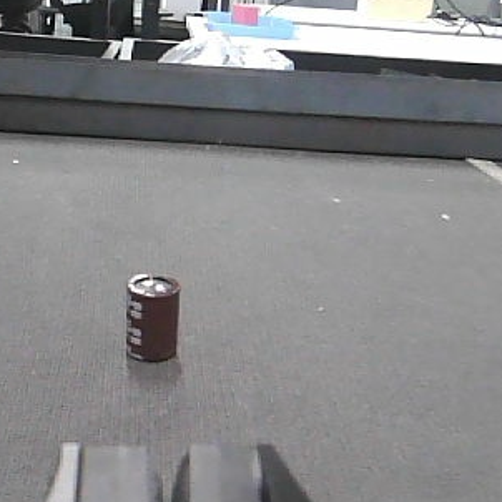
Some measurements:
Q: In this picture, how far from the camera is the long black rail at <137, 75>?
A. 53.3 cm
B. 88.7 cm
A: B. 88.7 cm
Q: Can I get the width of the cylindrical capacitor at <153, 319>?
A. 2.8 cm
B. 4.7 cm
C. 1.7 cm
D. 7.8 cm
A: A. 2.8 cm
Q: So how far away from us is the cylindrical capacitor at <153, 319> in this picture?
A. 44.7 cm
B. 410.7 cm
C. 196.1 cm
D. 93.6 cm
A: A. 44.7 cm
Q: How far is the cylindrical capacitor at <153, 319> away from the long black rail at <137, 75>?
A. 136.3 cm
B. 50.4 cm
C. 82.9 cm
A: B. 50.4 cm
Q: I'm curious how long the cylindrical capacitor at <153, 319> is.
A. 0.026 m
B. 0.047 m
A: B. 0.047 m
